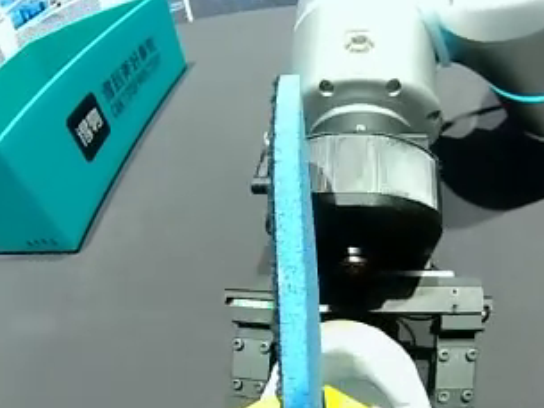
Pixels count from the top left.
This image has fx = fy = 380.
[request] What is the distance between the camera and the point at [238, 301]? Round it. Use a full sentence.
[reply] The photo places the point at [238, 301] at a depth of 8 in.
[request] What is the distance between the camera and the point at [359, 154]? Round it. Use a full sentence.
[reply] The photo places the point at [359, 154] at a depth of 5 in.
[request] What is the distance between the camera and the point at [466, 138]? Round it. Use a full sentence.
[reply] The photo places the point at [466, 138] at a depth of 14 in.
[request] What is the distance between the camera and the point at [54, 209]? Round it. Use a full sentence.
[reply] The photo places the point at [54, 209] at a depth of 12 in.
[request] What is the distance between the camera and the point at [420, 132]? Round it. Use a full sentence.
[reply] The photo places the point at [420, 132] at a depth of 8 in.
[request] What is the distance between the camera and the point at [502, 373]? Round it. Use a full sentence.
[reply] The photo places the point at [502, 373] at a depth of 7 in.
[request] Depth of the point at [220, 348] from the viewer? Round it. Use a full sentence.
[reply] Looking through the camera, the point at [220, 348] is about 10 in away.
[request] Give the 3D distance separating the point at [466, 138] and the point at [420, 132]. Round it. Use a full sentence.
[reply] distance from the point at [466, 138] to the point at [420, 132] is roughly 8 in
